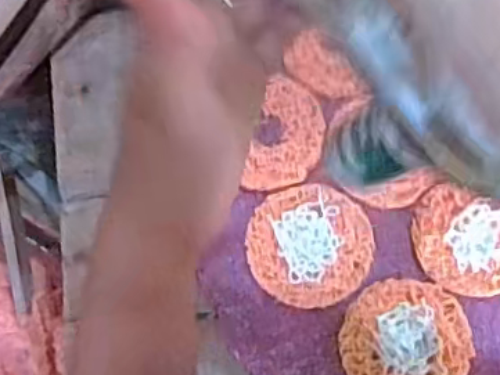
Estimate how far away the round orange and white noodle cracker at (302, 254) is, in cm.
52.1
